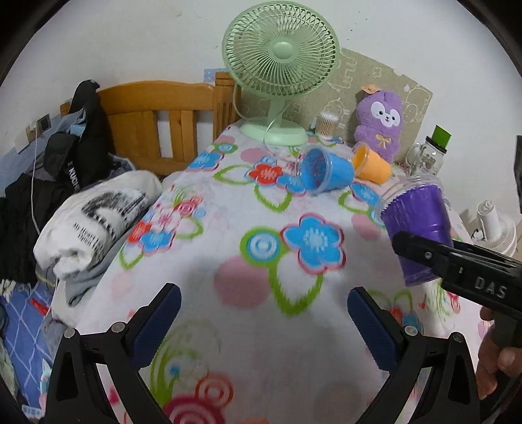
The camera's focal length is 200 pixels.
Prompt: Not the length, the width: how wide is the blue cup at (323,171)?
Response: about 3.5 in

Prompt: Identify whichever of the green desk fan and the orange cup at (370,167) lies farther from the camera.
Response: the orange cup

Prompt: What is the direct line distance between the blue cup at (323,171) and the purple cup at (412,206)?
Response: about 7.2 in

Prompt: How much distance separates the camera from the blue cup at (323,171)?
Response: about 11.6 in

